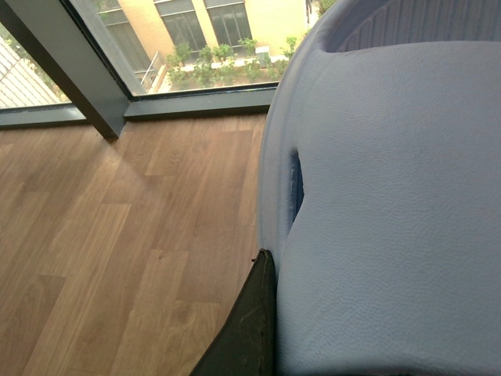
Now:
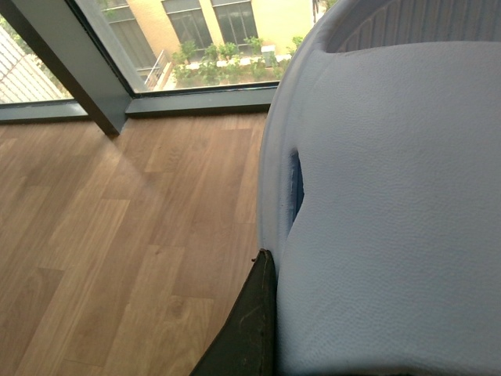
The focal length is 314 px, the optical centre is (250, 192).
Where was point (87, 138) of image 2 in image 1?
[85, 142]
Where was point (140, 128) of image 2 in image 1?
[139, 131]
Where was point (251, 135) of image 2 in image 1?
[252, 136]
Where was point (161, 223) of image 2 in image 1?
[163, 227]
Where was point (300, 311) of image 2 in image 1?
on the gripper
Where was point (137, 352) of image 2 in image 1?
[143, 358]
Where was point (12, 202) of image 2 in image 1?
[11, 209]
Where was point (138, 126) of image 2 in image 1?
[137, 129]
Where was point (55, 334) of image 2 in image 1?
[59, 342]
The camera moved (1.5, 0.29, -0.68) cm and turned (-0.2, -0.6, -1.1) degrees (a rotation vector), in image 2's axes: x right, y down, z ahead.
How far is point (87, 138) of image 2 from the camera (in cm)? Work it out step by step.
Match in image 1: (85, 142)
Lens distortion: small
With the camera's turn undone = (85, 142) rotated by (0.2, 0.6, 1.1) degrees = (90, 138)
Disparity in x = 90 - 87 = 3 px, too small to triangulate
Depth by eye: about 112.0 cm
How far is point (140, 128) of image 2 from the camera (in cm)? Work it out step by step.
Match in image 1: (139, 131)
Lens distortion: small
With the camera's turn undone = (139, 131) rotated by (0.2, 0.6, 1.1) degrees = (144, 128)
Disparity in x = 144 - 140 = 4 px, too small to triangulate
Depth by eye: about 107.9 cm
